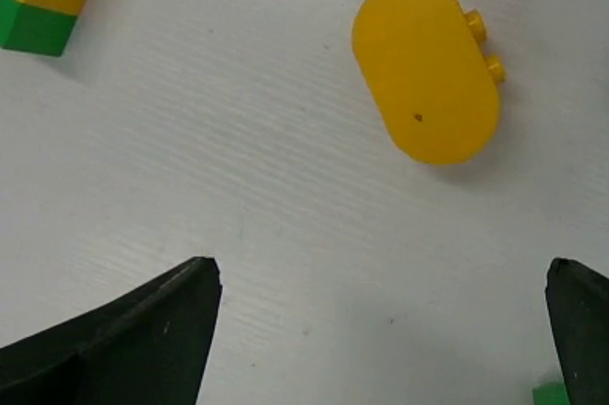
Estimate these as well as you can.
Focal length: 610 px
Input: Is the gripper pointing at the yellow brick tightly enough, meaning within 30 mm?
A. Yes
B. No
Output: A
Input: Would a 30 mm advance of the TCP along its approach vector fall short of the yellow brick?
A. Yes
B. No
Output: A
